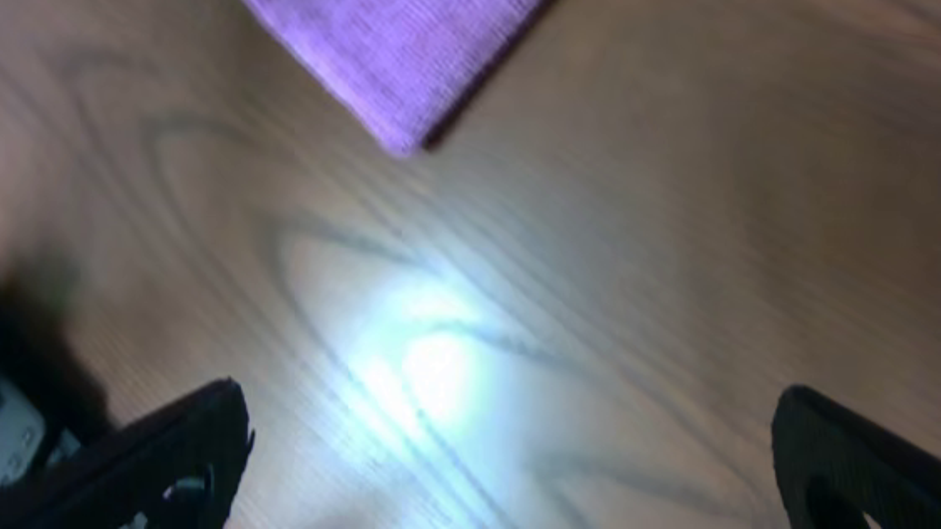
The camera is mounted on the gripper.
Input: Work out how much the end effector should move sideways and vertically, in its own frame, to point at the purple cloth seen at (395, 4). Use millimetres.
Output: It's 51 mm left and 60 mm up in the gripper's frame.
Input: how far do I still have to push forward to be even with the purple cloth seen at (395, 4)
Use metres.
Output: Around 0.194 m to go.
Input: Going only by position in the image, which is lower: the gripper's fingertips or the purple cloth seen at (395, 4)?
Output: In the image, the gripper's fingertips appear lower than the purple cloth seen at (395, 4).
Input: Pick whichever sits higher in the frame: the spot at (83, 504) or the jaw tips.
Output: In the frame, the jaw tips appear higher than the spot at (83, 504).
